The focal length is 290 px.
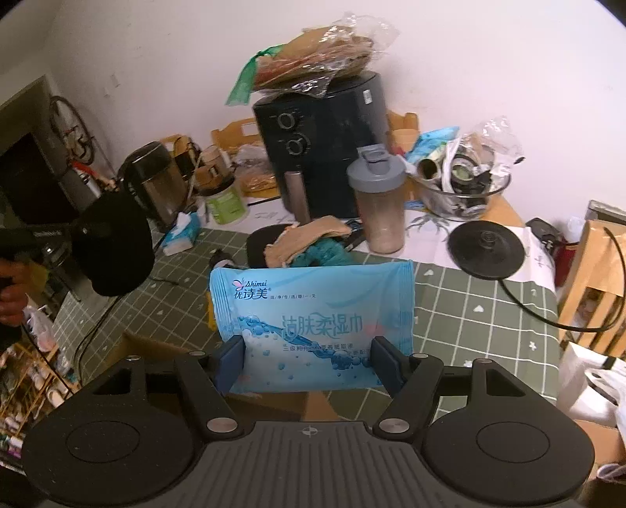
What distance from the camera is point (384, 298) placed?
0.151 meters

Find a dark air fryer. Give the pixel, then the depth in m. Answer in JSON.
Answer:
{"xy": [321, 157], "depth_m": 0.499}

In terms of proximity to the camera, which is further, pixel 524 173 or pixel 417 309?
pixel 524 173

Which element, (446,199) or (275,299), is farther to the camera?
(446,199)

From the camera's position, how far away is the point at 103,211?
0.275 m

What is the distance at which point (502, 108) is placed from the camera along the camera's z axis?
514 millimetres

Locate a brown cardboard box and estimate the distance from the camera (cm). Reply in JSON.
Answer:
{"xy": [157, 352], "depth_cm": 28.9}

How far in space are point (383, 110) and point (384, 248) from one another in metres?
0.282

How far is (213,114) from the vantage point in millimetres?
1014

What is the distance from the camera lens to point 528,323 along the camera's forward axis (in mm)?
334

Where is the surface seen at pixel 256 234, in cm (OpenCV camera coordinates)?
(-8.7, -5.9, 47.4)

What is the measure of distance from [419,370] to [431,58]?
2.435 ft

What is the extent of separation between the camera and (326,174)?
0.522 m

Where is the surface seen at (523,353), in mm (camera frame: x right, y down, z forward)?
(291, 112, 310)

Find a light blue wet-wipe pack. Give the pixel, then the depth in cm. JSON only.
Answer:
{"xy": [313, 313], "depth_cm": 14.8}

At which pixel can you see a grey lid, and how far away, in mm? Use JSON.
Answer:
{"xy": [377, 176], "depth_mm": 385}

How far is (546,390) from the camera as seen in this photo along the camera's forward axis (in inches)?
10.28

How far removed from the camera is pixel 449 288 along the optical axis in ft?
1.384

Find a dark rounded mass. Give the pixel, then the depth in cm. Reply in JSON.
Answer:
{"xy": [114, 246], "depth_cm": 27.9}

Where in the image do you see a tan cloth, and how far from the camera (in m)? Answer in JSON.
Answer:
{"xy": [304, 238], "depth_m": 0.387}

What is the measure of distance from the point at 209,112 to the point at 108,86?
922mm

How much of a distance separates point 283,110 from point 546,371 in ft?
1.889

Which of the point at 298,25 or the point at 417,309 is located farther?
the point at 298,25
